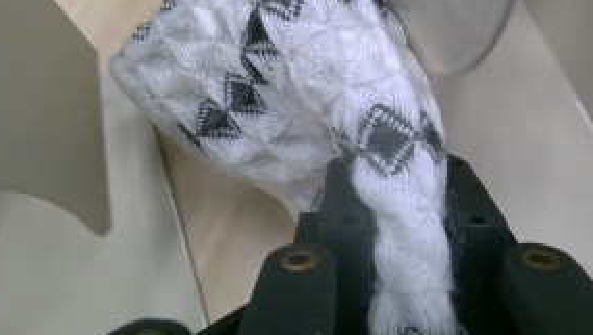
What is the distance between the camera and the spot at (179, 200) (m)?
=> 0.172
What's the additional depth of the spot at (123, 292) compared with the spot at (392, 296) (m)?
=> 0.084
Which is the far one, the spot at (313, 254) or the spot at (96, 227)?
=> spot at (96, 227)
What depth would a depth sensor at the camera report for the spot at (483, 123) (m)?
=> 0.163
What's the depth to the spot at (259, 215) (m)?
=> 0.164
